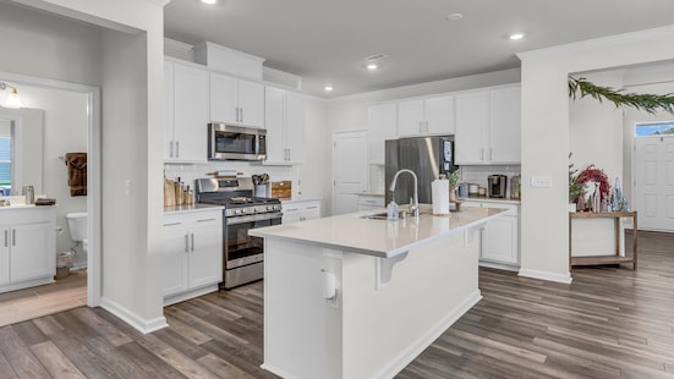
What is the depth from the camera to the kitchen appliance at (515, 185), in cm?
510.9
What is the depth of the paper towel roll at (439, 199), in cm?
312.3
